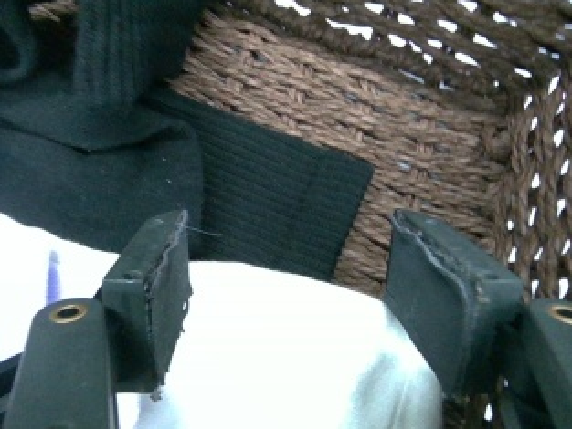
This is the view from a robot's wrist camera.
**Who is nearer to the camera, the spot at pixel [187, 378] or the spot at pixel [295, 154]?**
the spot at pixel [187, 378]

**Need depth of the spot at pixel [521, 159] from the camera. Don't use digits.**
fourteen centimetres

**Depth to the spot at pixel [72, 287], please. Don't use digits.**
ten centimetres

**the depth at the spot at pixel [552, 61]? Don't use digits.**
fourteen centimetres

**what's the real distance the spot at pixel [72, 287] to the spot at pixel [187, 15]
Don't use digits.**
nine centimetres

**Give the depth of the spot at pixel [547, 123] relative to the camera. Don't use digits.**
thirteen centimetres

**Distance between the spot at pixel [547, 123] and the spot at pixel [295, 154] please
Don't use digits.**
eight centimetres

